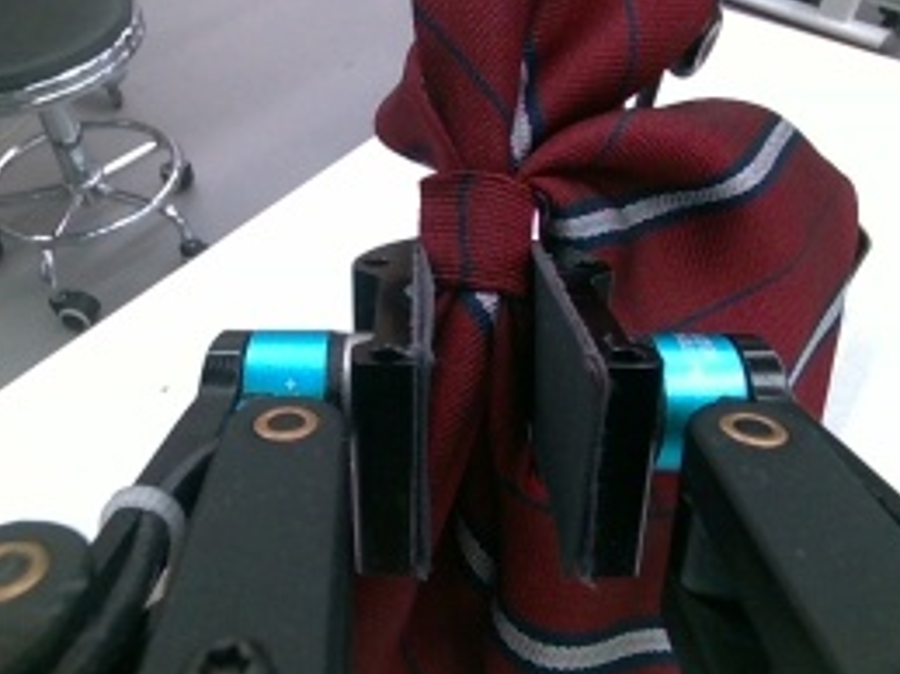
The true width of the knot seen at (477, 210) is 14 millimeters.
